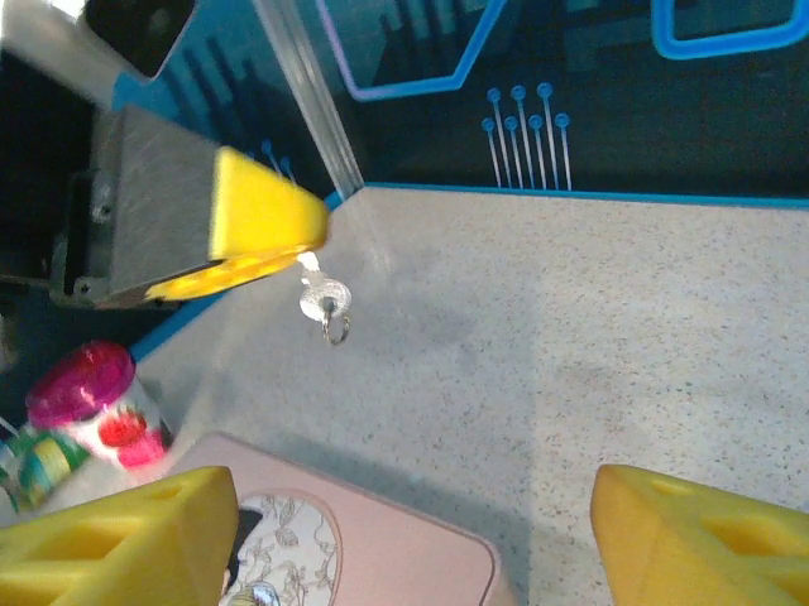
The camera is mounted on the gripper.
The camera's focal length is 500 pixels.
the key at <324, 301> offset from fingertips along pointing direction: 89 millimeters
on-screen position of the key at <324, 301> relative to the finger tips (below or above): above
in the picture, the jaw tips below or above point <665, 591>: above
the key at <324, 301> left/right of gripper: left
